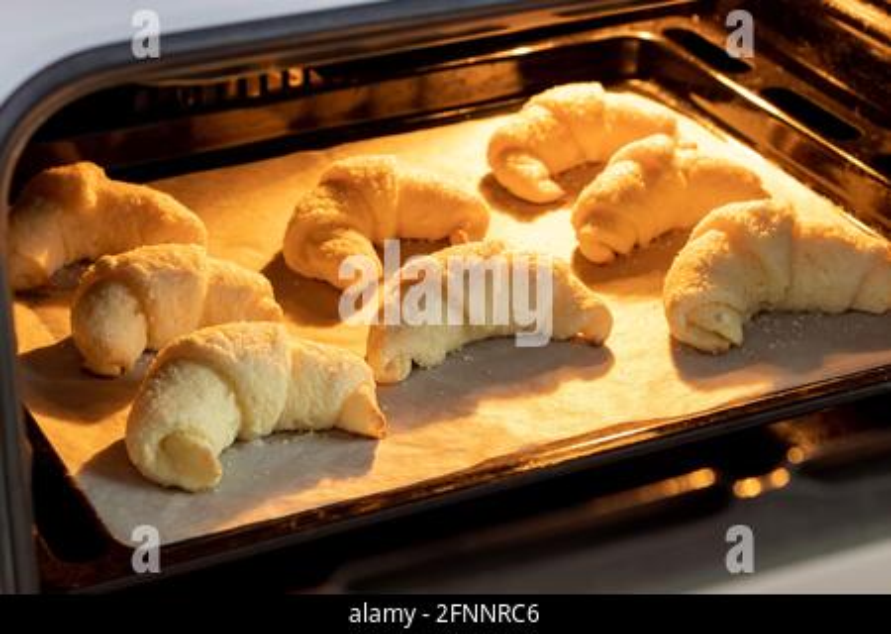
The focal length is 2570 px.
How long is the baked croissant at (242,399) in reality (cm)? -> I'd say 9.5 centimeters.
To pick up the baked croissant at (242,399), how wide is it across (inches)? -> About 1.8 inches.
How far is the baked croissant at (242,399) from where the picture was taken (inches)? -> I'd estimate 39.0 inches.
